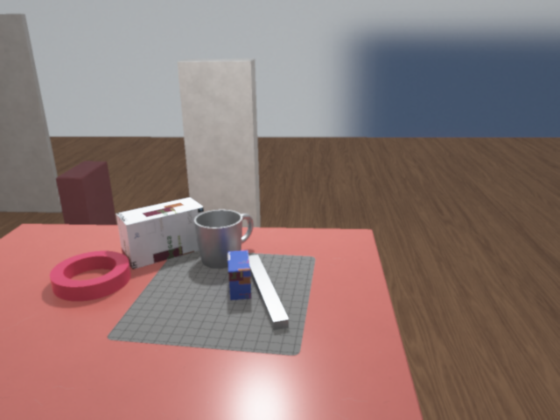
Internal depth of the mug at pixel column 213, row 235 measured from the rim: 0.071 metres
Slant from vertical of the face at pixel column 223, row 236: 3 deg
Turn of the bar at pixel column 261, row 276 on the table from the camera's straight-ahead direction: 14 deg
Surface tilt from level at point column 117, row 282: 89 deg
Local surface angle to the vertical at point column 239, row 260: 90 deg
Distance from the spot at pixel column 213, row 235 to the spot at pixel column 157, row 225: 0.100 metres
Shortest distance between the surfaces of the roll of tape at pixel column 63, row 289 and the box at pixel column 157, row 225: 0.006 metres
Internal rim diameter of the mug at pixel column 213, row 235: 0.072 metres
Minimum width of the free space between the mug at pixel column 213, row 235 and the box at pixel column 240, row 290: 0.031 metres
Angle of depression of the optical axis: 22 deg
